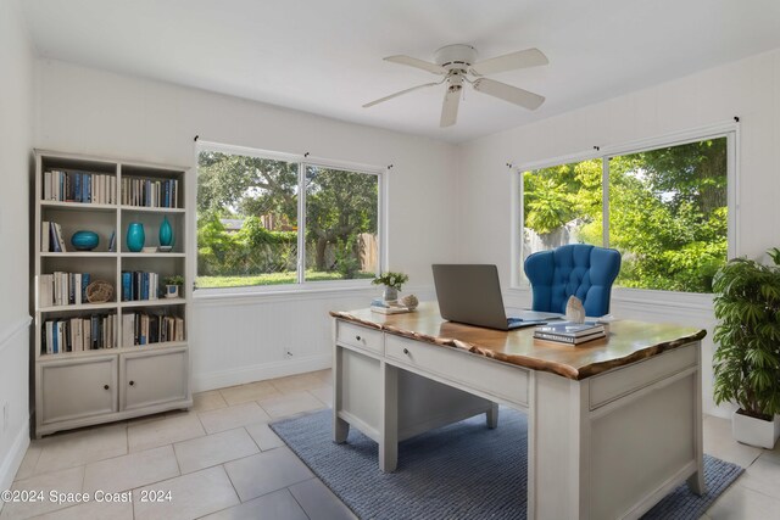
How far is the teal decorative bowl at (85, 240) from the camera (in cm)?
283.8
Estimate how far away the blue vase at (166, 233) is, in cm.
312.3
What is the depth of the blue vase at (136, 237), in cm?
300.0
